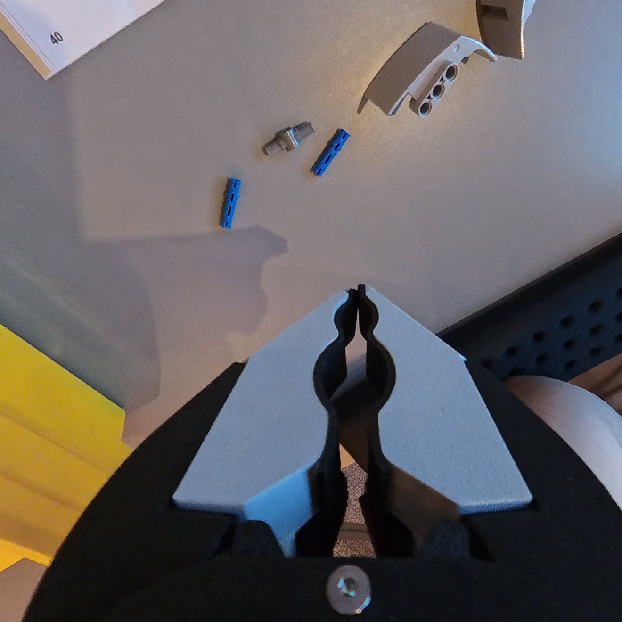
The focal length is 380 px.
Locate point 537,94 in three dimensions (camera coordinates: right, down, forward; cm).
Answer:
(11.8, -11.2, 18.7)

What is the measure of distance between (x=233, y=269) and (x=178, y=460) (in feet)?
0.48

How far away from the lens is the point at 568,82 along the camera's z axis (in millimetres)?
186

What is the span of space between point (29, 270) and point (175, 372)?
0.280 feet

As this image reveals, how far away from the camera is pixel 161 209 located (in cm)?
19.2

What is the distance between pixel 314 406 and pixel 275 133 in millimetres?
142

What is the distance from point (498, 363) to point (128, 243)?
0.760 feet

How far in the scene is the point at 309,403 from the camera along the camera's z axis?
8.4 cm

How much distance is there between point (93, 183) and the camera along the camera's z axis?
0.18 m

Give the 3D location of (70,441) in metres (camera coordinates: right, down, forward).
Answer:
(-0.110, 0.063, 0.193)

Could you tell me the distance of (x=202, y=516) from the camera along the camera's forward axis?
6.5 centimetres

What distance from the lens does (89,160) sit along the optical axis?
17.9 centimetres

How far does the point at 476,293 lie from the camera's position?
0.798 feet

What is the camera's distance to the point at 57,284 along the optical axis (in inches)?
8.00

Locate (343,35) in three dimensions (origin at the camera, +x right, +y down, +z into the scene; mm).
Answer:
(16, -117, 167)

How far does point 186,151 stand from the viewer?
182mm
